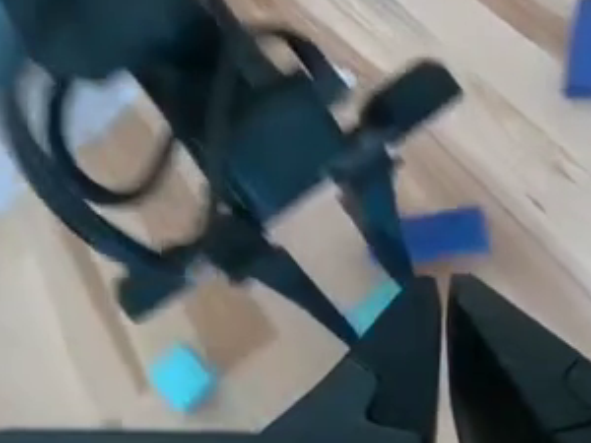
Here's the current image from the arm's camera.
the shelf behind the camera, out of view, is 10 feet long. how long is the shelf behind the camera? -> 10 feet
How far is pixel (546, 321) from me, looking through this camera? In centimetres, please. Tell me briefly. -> Its depth is about 35.4 cm.
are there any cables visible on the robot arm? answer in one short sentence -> yes, there are dark cables looping off the arm.
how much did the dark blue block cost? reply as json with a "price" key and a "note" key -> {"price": null, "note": "can't tell the price from a photo"}
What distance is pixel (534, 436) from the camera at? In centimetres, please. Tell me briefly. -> Close to 5.9 cm.
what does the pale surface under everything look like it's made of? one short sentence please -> it looks like it's made of wood.
